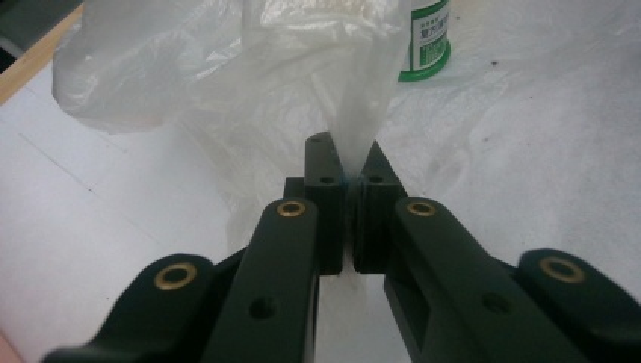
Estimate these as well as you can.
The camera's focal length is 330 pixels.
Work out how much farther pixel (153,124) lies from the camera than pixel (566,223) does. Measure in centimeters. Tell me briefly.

The range offset of pixel (153,124) beyond pixel (566,223) is 8.3 centimetres.

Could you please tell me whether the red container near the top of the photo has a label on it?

The container near the top is green rather than red, and it does have a label with printed writing.

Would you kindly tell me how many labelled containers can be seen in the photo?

There is one labelled container, partly visible at the top.

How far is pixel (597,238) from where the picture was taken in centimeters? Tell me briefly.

The depth at pixel (597,238) is 11.9 centimetres.

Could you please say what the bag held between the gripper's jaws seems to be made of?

It seems to be made of thin, translucent plastic.

